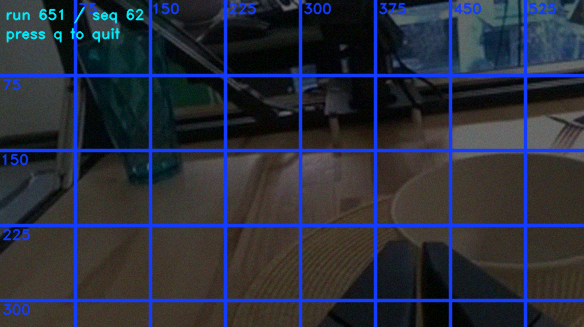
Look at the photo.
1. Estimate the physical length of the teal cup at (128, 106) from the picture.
0.164m
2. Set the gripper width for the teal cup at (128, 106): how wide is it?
0.078m
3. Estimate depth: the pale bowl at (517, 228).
0.397m
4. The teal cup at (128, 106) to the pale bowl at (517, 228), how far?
0.432m
